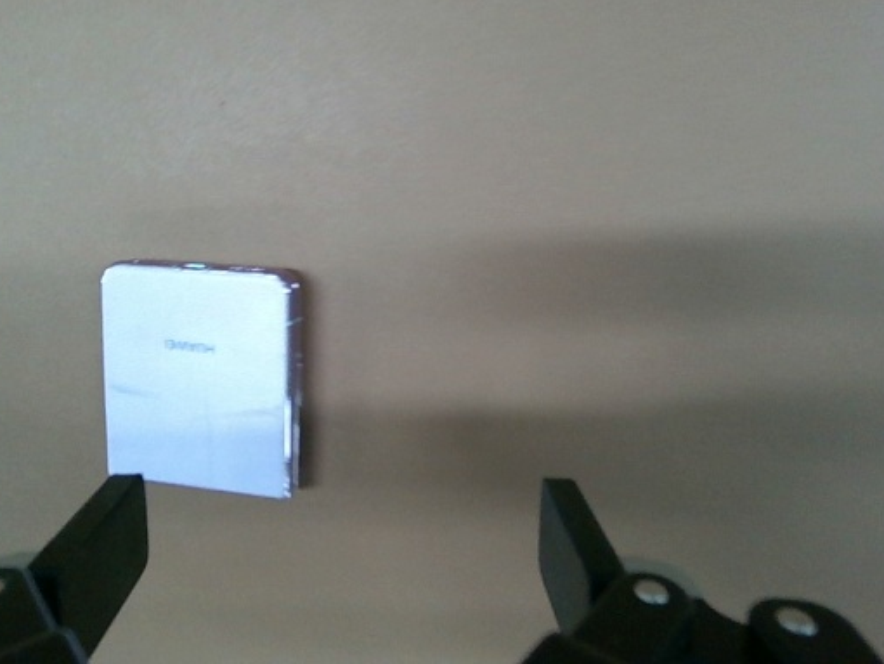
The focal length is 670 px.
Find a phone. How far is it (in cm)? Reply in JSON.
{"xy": [200, 335], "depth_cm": 24.1}
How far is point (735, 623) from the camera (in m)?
0.103
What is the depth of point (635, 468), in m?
0.247
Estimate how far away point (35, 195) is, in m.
0.265
